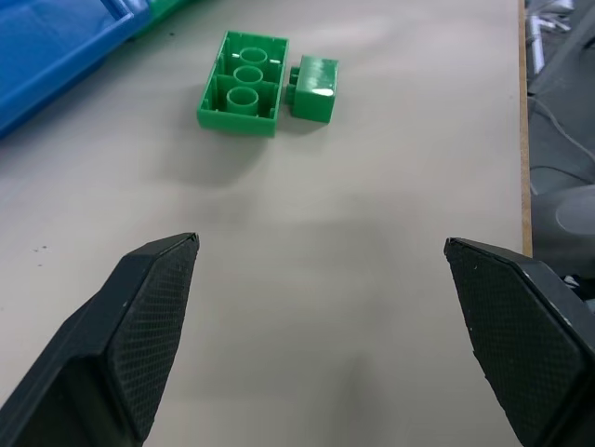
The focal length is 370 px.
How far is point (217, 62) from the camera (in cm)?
16.1
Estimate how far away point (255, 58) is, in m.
0.175
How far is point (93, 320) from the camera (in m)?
0.060
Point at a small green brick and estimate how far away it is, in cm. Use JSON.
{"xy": [310, 92], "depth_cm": 16.9}
